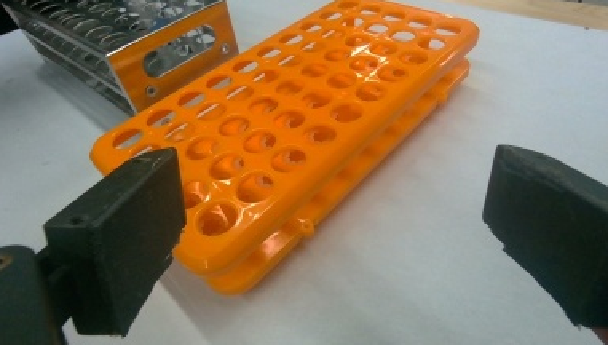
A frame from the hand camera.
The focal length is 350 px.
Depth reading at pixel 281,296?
17.7 centimetres

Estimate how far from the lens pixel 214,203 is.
16.1 centimetres

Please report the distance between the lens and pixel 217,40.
27.8 centimetres

